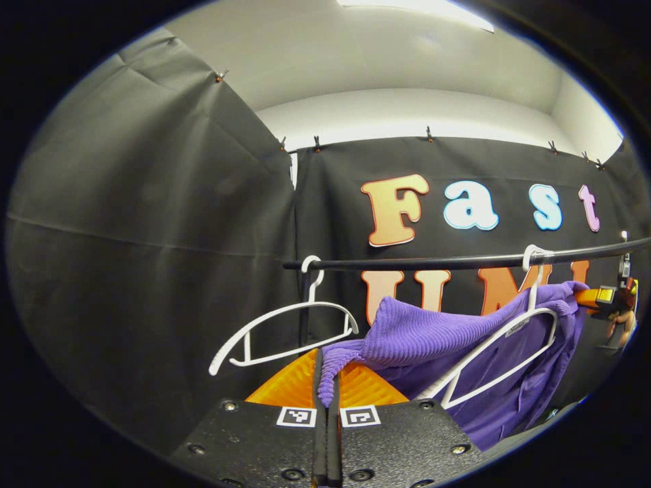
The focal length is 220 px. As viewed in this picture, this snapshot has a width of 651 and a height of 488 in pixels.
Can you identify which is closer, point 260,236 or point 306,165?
point 260,236

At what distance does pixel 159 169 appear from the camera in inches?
6.36

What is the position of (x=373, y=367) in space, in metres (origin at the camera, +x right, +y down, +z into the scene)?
(0.028, 0.081, 0.104)

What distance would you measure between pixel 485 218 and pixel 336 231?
0.322 meters

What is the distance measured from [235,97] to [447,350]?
1.579ft

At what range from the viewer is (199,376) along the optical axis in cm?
16.9

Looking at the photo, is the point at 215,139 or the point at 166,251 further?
the point at 215,139

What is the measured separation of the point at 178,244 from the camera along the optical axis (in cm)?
18.7

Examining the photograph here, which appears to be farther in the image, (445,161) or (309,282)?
(445,161)

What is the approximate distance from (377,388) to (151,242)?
0.712ft

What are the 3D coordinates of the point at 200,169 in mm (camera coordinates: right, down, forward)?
(-156, -106, 223)

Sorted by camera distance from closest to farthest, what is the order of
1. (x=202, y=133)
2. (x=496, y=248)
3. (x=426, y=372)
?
(x=426, y=372), (x=202, y=133), (x=496, y=248)

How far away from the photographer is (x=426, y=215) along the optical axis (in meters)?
0.396

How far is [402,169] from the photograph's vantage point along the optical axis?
1.411 feet

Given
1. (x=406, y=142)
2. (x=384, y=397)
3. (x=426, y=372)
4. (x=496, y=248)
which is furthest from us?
(x=406, y=142)

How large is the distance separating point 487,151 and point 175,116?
61.2 cm

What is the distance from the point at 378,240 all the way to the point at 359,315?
182 mm

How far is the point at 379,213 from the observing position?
42.5cm

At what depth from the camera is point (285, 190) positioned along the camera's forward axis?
0.461 meters

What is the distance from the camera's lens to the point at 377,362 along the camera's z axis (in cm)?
10.2

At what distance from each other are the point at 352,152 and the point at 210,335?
1.646ft

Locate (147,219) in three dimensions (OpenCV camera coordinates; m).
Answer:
(-0.167, -0.027, 0.151)

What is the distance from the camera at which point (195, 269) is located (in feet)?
0.677
